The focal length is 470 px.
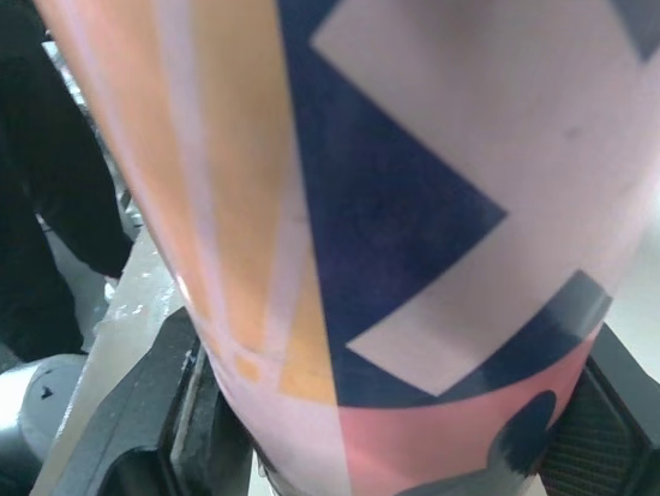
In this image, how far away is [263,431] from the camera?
6.1cm

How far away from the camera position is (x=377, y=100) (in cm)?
3.7

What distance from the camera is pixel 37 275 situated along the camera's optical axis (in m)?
0.812

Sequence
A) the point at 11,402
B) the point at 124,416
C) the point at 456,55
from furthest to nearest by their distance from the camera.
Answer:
the point at 11,402 → the point at 124,416 → the point at 456,55

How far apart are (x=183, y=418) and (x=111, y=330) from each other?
122 millimetres

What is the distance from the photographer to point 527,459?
0.209 ft

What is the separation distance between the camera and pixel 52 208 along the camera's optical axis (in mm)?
844

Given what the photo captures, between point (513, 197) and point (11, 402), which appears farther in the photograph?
point (11, 402)

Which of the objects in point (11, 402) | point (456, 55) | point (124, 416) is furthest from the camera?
point (11, 402)

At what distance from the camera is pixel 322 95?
37 millimetres

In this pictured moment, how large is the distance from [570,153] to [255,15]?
0.029 meters

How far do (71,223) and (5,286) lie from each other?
0.546 feet

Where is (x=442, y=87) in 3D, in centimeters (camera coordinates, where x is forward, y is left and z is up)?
(3.7, -0.9, 1.3)

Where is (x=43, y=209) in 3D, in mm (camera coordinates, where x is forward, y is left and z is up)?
(837, 512, 69)

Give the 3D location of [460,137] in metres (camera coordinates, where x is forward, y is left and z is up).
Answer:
(0.039, -0.011, 0.009)

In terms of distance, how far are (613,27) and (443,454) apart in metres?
0.046

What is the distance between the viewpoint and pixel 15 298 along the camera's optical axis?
805mm

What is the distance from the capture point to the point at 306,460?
59mm

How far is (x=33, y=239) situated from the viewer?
0.783 meters

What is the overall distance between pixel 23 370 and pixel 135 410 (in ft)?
0.992

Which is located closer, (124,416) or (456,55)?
(456,55)

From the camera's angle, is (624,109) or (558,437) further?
(558,437)

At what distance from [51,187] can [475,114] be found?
3.035 ft
